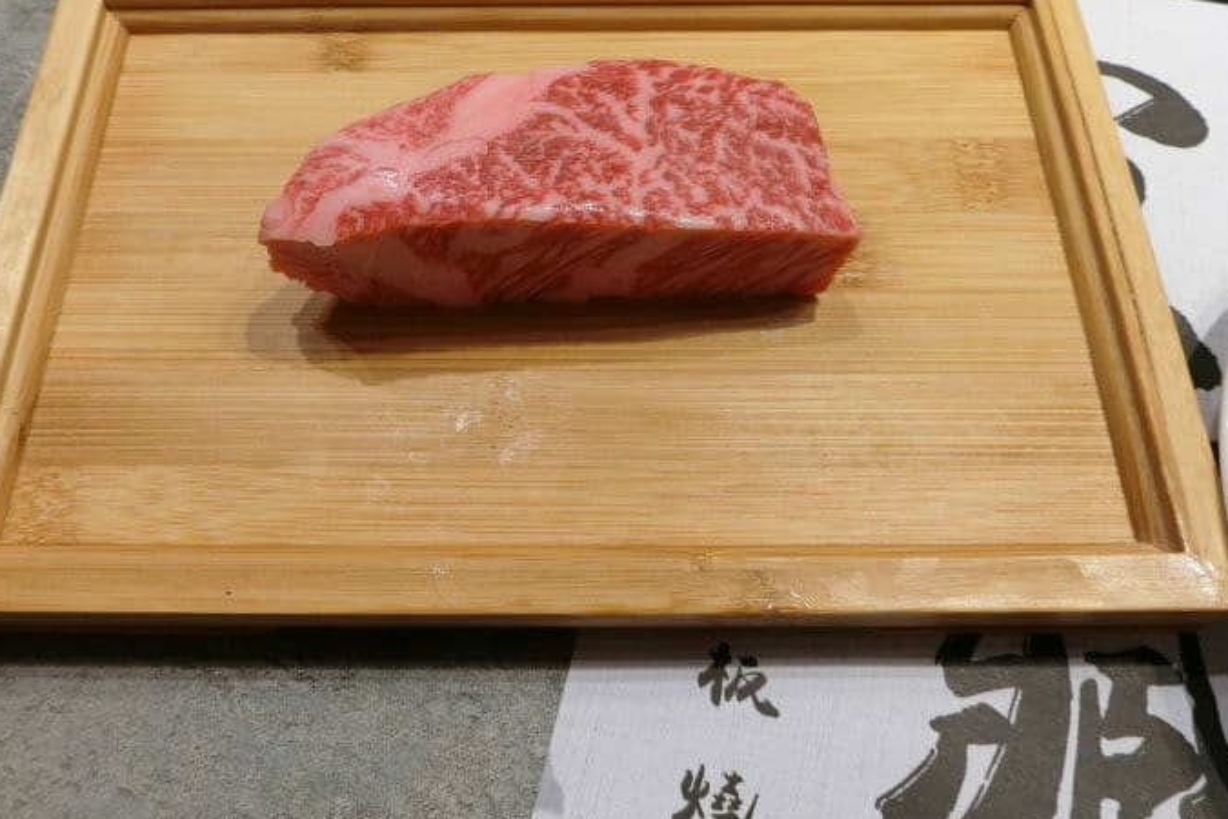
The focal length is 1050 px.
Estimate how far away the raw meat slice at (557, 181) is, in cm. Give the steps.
Edge pixels: (261, 223), (850, 208)
Physical size ~ 15.7 cm
Apparent size = sqrt((850 - 261)**2 + (223 - 208)**2) = 589 px
Depth = focal length * physical size / apparent size = 1050 * 15.7 / 589 = 28.0 cm
